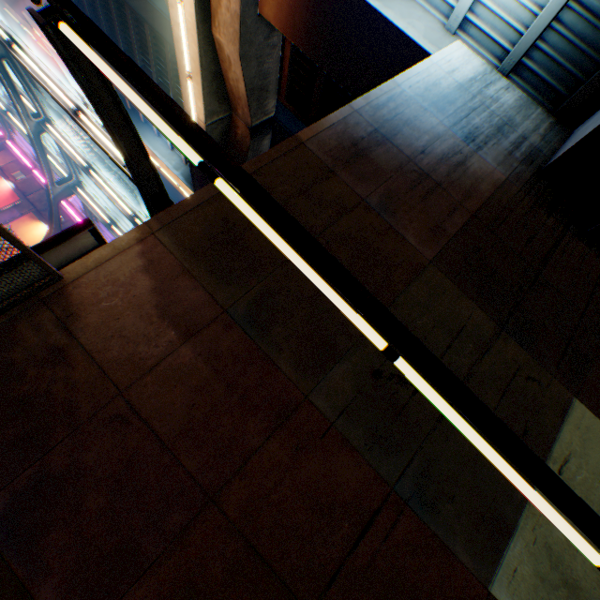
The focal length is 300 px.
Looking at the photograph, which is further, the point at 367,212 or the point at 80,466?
the point at 367,212

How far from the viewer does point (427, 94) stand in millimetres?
6578

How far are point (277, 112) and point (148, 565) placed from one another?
1843 cm

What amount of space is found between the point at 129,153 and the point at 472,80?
25.6ft

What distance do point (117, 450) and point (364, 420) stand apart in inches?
112

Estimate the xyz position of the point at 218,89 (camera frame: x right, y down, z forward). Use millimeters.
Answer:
(-3404, -8835, 12594)

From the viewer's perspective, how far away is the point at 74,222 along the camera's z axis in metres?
16.1

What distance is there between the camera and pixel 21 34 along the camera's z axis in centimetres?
2931

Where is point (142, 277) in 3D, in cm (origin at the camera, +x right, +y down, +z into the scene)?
(-203, -30, 389)

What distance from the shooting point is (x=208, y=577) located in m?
2.98

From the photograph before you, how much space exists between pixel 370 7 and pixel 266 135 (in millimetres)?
8204

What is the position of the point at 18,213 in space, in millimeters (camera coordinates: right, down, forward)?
(-14739, -4537, 15695)

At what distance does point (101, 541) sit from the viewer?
9.55ft

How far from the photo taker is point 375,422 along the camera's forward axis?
152 inches

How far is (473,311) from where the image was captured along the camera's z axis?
4.79 meters

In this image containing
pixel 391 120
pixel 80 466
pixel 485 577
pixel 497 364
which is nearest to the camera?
pixel 80 466

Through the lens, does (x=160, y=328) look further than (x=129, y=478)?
Yes

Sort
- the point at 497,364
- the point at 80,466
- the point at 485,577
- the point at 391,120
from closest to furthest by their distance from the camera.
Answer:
the point at 80,466 → the point at 485,577 → the point at 497,364 → the point at 391,120

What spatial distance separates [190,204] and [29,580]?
437 centimetres

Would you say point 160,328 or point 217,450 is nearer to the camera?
point 217,450

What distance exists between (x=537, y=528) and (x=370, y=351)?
9.89 feet

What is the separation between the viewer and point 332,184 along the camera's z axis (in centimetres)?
511

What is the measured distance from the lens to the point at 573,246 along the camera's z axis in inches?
230
